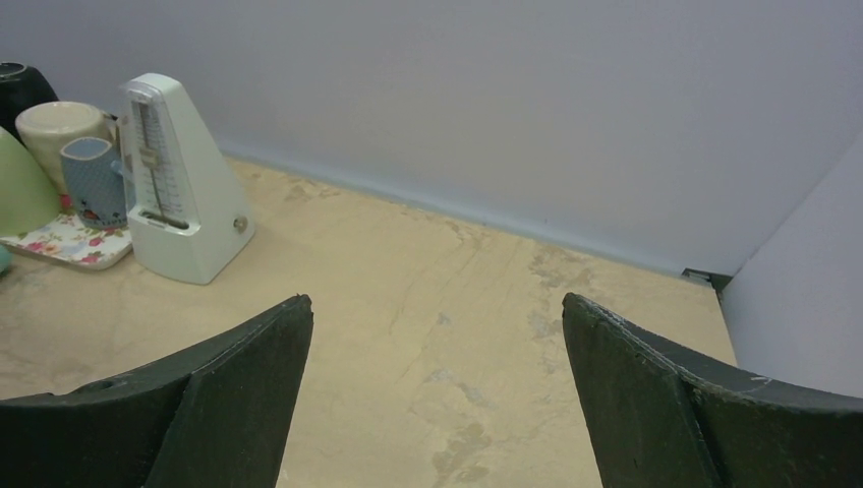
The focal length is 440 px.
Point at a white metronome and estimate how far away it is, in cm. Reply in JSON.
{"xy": [177, 183], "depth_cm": 42.6}
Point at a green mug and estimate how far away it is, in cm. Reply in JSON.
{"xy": [14, 189], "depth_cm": 46.6}
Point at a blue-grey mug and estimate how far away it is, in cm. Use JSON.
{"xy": [90, 177], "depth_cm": 47.3}
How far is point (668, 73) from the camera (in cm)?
47.9
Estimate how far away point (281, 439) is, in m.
0.120
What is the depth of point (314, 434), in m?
0.379
